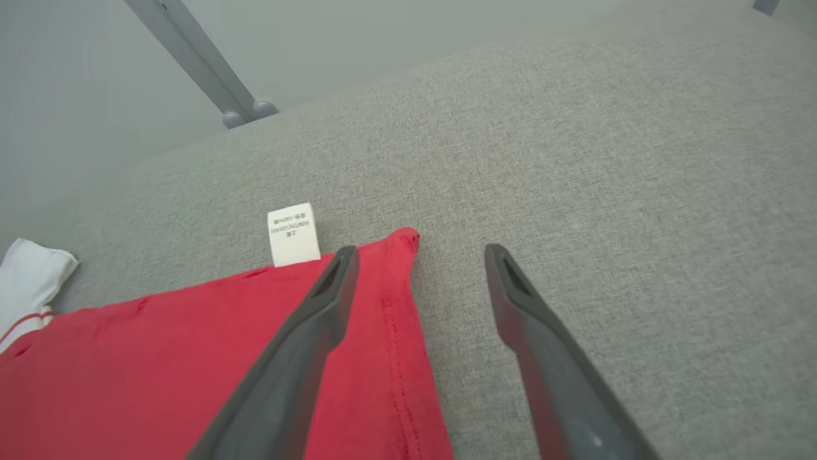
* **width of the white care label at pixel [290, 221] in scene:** 2.7 cm
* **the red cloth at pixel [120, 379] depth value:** 16.9 cm
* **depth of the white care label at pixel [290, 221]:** 18.1 cm
